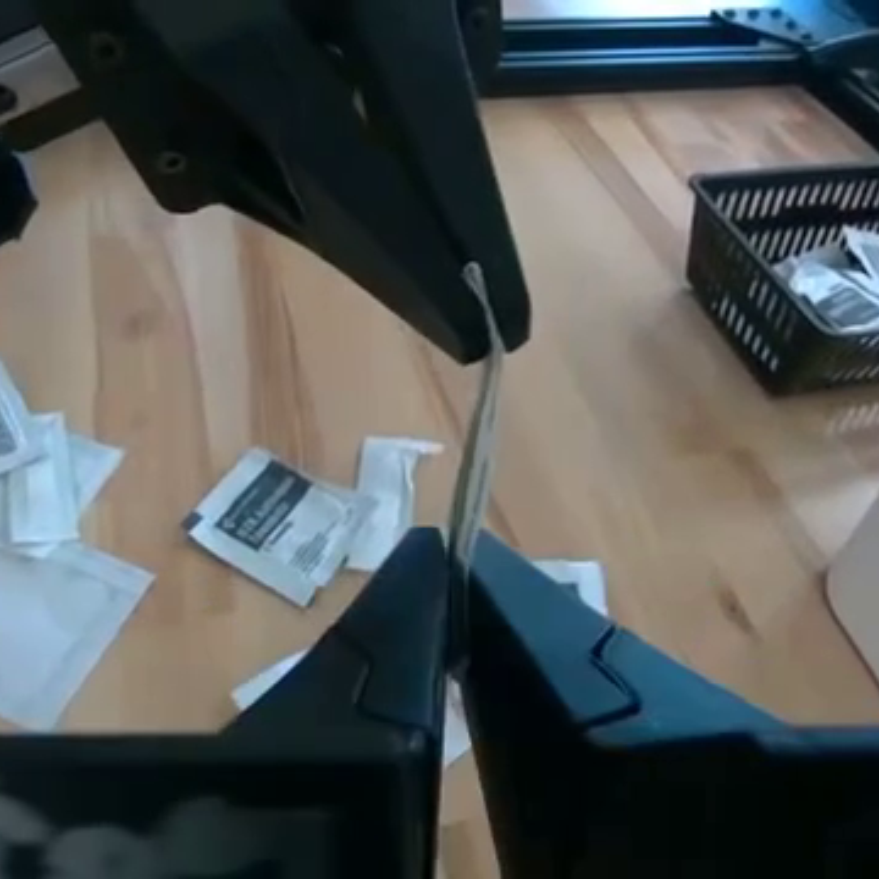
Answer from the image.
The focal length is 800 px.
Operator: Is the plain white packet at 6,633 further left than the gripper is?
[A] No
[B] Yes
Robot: [B] Yes
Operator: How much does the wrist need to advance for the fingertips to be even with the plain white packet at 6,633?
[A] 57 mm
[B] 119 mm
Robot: [B] 119 mm
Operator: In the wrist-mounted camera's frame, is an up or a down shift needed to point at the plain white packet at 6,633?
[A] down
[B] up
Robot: [A] down
